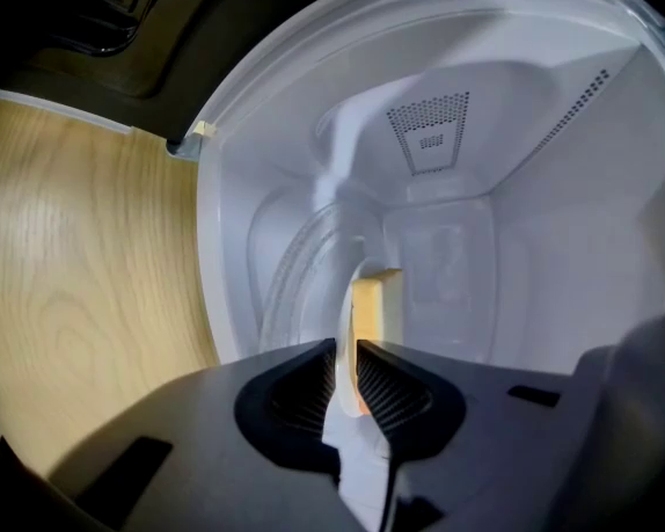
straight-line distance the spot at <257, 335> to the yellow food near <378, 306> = 81 mm
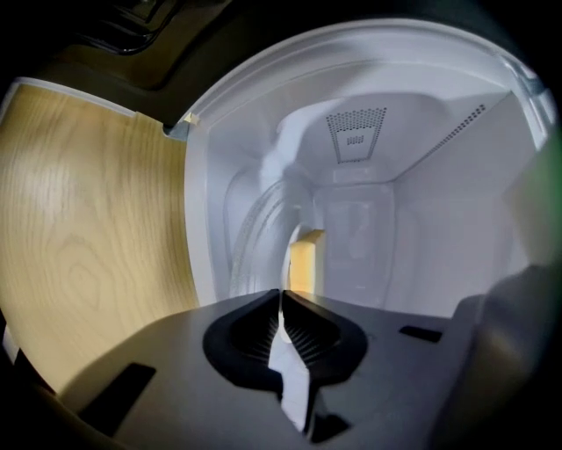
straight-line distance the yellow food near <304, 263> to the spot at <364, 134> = 155 mm
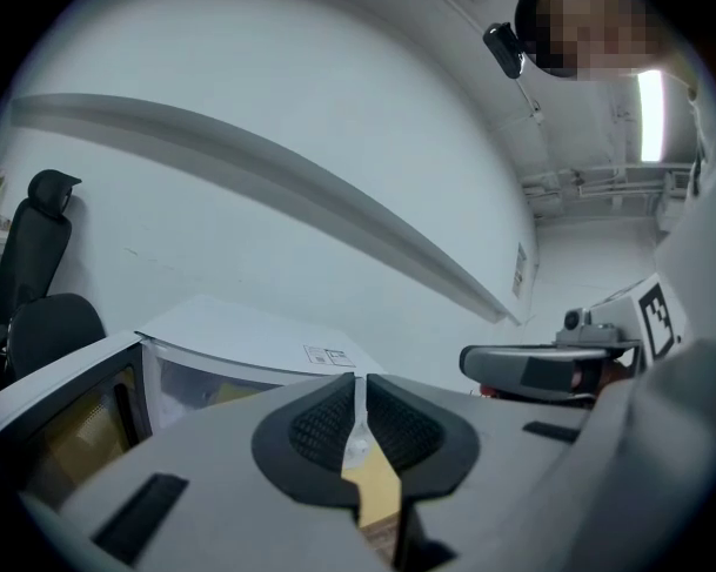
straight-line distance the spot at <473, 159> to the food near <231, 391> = 1757 mm
